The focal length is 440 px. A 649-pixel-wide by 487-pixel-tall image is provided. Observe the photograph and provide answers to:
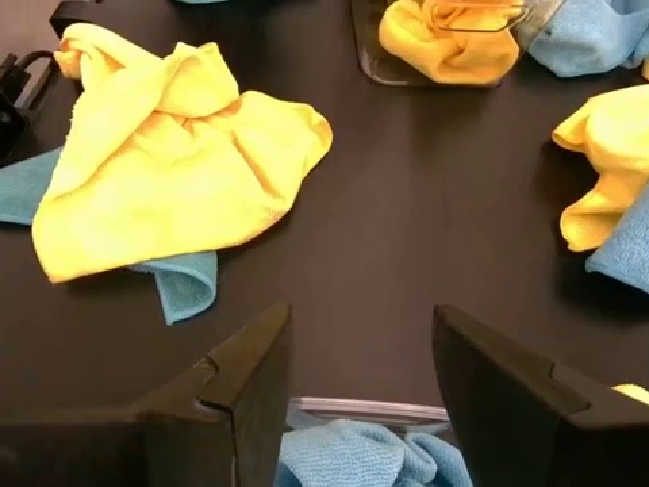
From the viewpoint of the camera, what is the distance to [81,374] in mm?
288

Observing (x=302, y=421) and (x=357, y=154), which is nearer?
(x=302, y=421)

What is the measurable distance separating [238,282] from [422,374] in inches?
5.86

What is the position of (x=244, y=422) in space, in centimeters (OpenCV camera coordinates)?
(-1.1, 2.5, 6.2)

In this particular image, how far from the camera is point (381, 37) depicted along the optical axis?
1.376 feet

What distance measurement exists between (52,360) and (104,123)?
16.2 centimetres

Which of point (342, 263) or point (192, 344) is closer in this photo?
point (192, 344)

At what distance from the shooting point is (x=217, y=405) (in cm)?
5.9

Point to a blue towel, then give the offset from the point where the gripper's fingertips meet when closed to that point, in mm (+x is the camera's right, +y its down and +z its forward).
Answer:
(350, 457), offset (1, 80, 92)

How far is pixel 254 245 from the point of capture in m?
0.34

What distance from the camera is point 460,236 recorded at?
1.185ft

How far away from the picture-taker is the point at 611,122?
37.3 centimetres

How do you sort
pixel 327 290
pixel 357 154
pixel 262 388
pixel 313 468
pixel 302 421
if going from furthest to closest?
pixel 357 154 > pixel 327 290 > pixel 302 421 > pixel 313 468 > pixel 262 388

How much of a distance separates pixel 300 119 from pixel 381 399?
0.23 metres

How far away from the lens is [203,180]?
0.31m

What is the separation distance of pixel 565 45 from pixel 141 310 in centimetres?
46.0

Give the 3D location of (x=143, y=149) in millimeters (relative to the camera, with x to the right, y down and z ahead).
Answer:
(-127, -66, 307)

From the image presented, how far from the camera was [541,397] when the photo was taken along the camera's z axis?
0.208ft
